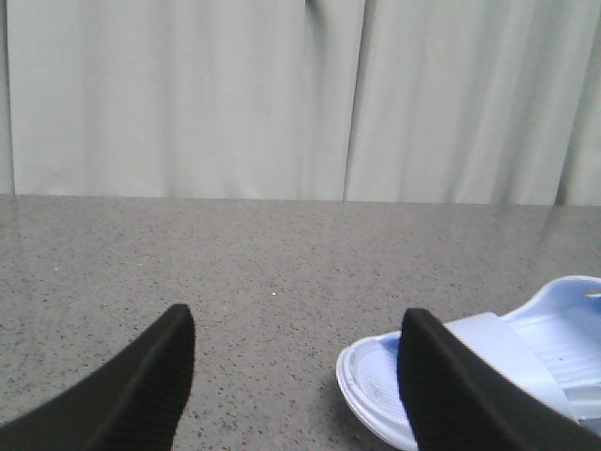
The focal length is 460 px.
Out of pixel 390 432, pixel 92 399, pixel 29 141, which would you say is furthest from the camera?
pixel 29 141

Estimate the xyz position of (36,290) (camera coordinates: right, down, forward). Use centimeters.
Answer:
(-22.4, 7.1, 39.6)

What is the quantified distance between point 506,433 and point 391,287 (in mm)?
413

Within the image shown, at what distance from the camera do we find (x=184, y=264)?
1.522 ft

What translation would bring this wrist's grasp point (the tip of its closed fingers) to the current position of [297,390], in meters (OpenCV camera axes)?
(-0.002, 0.094, 0.205)

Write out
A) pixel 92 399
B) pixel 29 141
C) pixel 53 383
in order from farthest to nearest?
pixel 29 141 > pixel 53 383 > pixel 92 399

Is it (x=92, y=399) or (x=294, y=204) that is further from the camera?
(x=294, y=204)

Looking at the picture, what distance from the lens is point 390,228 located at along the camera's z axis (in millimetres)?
613

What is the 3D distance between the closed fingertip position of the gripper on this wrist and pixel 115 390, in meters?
0.052

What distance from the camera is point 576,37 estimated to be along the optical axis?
69.0cm

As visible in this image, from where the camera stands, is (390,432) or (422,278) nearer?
(390,432)

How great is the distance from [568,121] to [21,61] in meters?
0.776

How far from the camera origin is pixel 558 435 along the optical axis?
6.6 cm

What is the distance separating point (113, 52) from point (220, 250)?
25.9 cm

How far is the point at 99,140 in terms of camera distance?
0.566 m

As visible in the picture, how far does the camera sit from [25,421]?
0.213 feet

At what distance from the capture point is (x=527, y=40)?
67.1 centimetres

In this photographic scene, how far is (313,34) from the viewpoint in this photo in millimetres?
603

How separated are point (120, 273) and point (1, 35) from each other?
297mm

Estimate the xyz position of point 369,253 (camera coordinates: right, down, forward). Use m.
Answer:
(0.080, 0.054, 0.538)

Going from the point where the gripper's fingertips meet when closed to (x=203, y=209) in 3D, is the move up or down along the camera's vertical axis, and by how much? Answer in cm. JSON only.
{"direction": "up", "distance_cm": 2.9}

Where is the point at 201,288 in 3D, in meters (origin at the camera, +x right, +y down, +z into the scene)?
(-0.092, 0.075, 0.426)

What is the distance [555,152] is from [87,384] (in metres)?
0.834

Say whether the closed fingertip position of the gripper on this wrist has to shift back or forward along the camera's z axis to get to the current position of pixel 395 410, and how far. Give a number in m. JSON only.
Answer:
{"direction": "forward", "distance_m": 0.162}

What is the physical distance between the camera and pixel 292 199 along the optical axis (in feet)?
2.199

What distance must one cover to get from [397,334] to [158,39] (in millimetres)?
437

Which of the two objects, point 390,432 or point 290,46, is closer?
point 390,432
